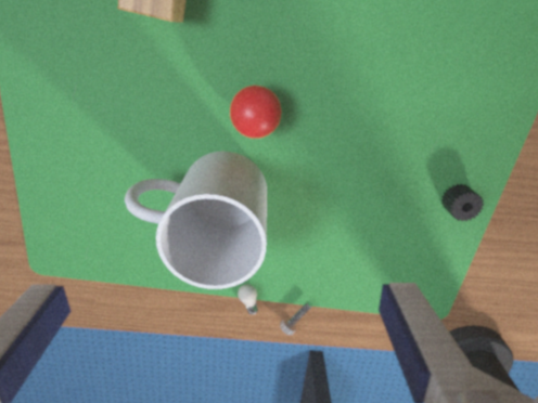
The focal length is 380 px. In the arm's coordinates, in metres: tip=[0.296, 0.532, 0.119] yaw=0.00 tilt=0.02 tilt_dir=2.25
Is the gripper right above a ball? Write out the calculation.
Ball: pixel (255, 112)
Where the gripper would land: (253, 120)
Error right in the image ≈ 0.002 m
Error up in the image ≈ 0.007 m
Image right, in the arm's axes = (cos(yaw), sin(yaw)) = (cos(0.00), sin(0.00)) = (1.000, 0.000)
Image up, in the arm's axes = (-sin(yaw), cos(yaw)) = (0.000, 1.000)
Move = error right * image right + error up * image up = 0.002 * (1.000, 0.000) + 0.007 * (0.000, 1.000) = (0.002, 0.007) m
New position = tip + move = (0.296, 0.532) + (0.002, 0.007) = (0.298, 0.539) m
Distance to move = sqrt(0.002^2 + 0.007^2) = 0.007 m
Lined up (within 0.02 m)? 0.007 < 0.02, so yes
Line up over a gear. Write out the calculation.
Gear: pixel (462, 202)
Where the gripper would land: (253, 120)
Error right in the image ≈ 0.189 m
Error up in the image ≈ -0.080 m
Image right, in the arm's axes = (cos(yaw), sin(yaw)) = (cos(0.00), sin(0.00)) = (1.000, 0.000)
Image up, in the arm's axes = (-sin(yaw), cos(yaw)) = (0.000, 1.000)
Move = error right * image right + error up * image up = 0.189 * (1.000, 0.000) + (-0.080) * (0.000, 1.000) = (0.189, -0.080) m
New position = tip + move = (0.296, 0.532) + (0.189, -0.080) = (0.485, 0.452) m
Distance to move = sqrt(0.189^2 + (-0.080)^2) = 0.205 m
Lined up already (within 0.02 m)? 0.205 >= 0.02, so no
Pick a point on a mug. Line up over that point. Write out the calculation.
Mug: pixel (209, 225)
Where the gripper would land: (253, 120)
Error right in the image ≈ -0.047 m
Error up in the image ≈ -0.112 m
Image right, in the arm's axes = (cos(yaw), sin(yaw)) = (cos(0.00), sin(0.00)) = (1.000, 0.000)
Image up, in the arm's axes = (-sin(yaw), cos(yaw)) = (0.000, 1.000)
Move = error right * image right + error up * image up = -0.047 * (1.000, 0.000) + (-0.112) * (0.000, 1.000) = (-0.047, -0.112) m
New position = tip + move = (0.296, 0.532) + (-0.047, -0.112) = (0.249, 0.420) m
Distance to move = sqrt((-0.047)^2 + (-0.112)^2) = 0.121 m
Lined up already (within 0.02 m)? 0.121 >= 0.02, so no
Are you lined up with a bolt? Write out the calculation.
Bolt: pixel (297, 315)
Where the gripper would land: (253, 120)
Error right in the image ≈ 0.044 m
Error up in the image ≈ -0.224 m
Image right, in the arm's axes = (cos(yaw), sin(yaw)) = (cos(0.00), sin(0.00)) = (1.000, 0.000)
Image up, in the arm's axes = (-sin(yaw), cos(yaw)) = (0.000, 1.000)
Move = error right * image right + error up * image up = 0.044 * (1.000, 0.000) + (-0.224) * (0.000, 1.000) = (0.044, -0.224) m
New position = tip + move = (0.296, 0.532) + (0.044, -0.224) = (0.340, 0.308) m
Distance to move = sqrt(0.044^2 + (-0.224)^2) = 0.228 m
Lined up (within 0.02 m)? 0.228 >= 0.02, so no
